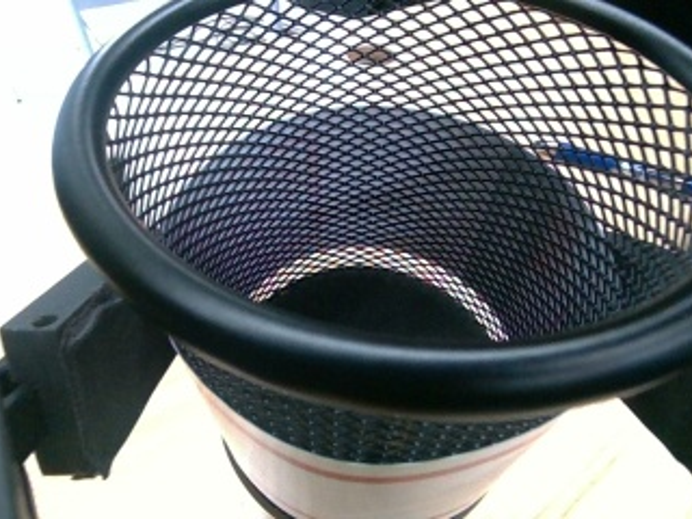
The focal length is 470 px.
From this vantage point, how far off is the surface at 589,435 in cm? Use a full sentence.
The camera's distance to the surface at 589,435 comes out to 19.3 cm.
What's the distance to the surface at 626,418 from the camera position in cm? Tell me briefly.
The depth of the surface at 626,418 is 19.8 cm.
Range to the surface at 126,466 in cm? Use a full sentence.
The distance from the camera to the surface at 126,466 is 18.1 cm.
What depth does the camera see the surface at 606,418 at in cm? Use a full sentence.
The distance from the camera to the surface at 606,418 is 19.8 cm.
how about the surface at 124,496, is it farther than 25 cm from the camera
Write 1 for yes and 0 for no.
0
